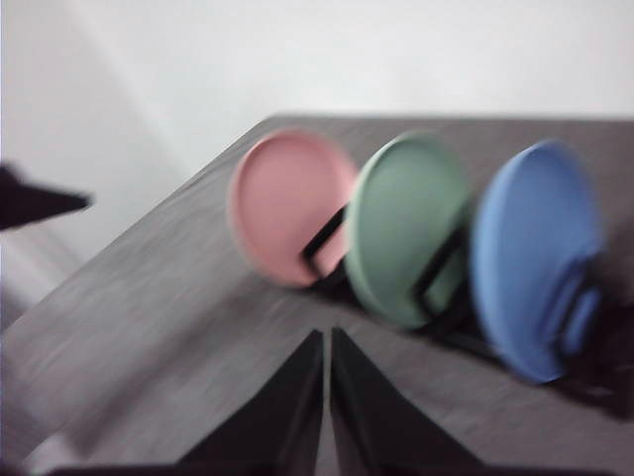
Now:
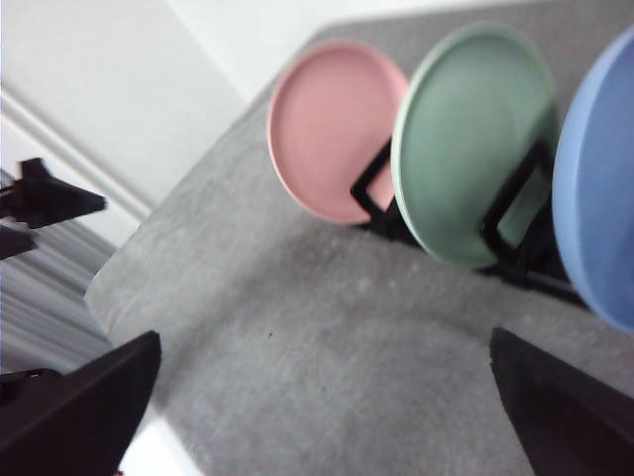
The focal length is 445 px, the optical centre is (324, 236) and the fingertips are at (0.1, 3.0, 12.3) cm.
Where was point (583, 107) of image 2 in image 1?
[497, 197]
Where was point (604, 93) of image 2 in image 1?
[510, 191]
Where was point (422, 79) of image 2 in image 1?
[372, 167]
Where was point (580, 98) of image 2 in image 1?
[493, 193]
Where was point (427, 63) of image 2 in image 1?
[377, 155]
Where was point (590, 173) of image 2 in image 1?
[501, 250]
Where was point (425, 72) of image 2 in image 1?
[375, 161]
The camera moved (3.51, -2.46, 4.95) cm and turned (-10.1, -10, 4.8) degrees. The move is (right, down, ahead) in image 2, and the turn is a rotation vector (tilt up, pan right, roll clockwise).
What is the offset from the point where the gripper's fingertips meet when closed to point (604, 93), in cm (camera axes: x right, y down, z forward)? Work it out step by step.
Same point in image 1: (510, 191)
Lens distortion: small, but the parallax is too slight for a reliable depth
Estimated depth ≈ 24.7 cm
Right of the camera = (x - centre x) · depth / focal length = (604 - 324) · 24.7 / 445 = 15.5 cm
Down from the camera = (y - centre y) · depth / focal length = (93 - 236) · 24.7 / 445 = -7.9 cm
From the fingertips = (right, down, depth) - fingertips = (15.5, -7.9, 24.7) - (0.1, 3.0, 12.3) = (15.4, -10.9, 12.4) cm
Between the fingers? no
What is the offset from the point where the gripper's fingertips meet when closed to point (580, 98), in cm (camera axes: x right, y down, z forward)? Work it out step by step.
Same point in image 1: (493, 193)
Lens distortion: small
Without the rotation = (493, 193) rotated by (10.1, 10, -4.8) degrees = (590, 84)
Parallax in y = 84 - 98 = -14 px
Pixels from centre = 84 - 236 = -152 px
Depth = (focal length · move down - pixels from centre · move ahead) / parallax = (445 · (-2.46) - (-152) · 4.95) / (-14) = (-1094.7 - (-752.4)) / (-14) = -342.3 / (-14) = 24.4 cm
Right of the camera ≈ 13.9 cm
Down from the camera ≈ -7.5 cm
From the fingertips = (right, down, depth) - fingertips = (13.9, -7.5, 24.4) - (0.1, 3.0, 12.3) = (13.8, -10.5, 12.1) cm
Between the fingers? no
